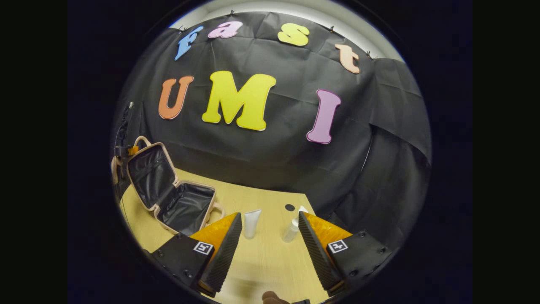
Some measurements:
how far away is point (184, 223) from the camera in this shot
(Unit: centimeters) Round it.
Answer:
The camera is 40 centimeters from point (184, 223).
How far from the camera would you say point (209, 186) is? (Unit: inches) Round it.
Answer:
Approximately 24 inches.
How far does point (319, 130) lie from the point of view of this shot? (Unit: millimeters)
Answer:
It's roughly 704 millimeters from the lens.
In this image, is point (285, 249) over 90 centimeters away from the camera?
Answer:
No
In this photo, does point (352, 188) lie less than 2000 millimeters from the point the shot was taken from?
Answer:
Yes
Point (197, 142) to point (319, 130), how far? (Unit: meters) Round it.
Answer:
Around 0.69 meters.
